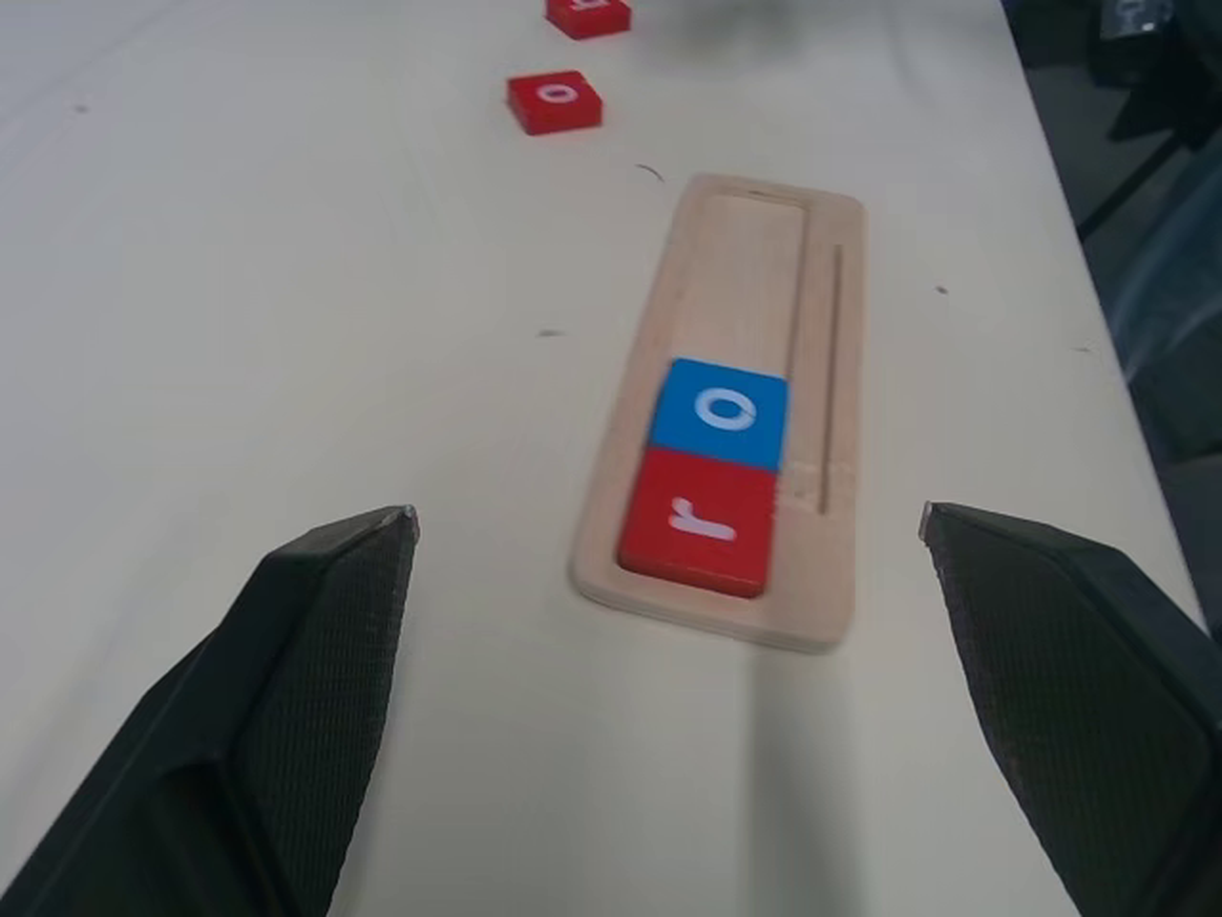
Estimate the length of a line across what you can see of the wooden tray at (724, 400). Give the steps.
Physical span ≈ 6.0 cm
Edge pixels: (625, 376), (856, 433)
Apparent span = √((856 - 625)² + (433 - 376)²) = 238 px
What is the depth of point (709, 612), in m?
0.153
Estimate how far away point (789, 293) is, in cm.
22.5
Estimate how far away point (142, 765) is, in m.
0.059
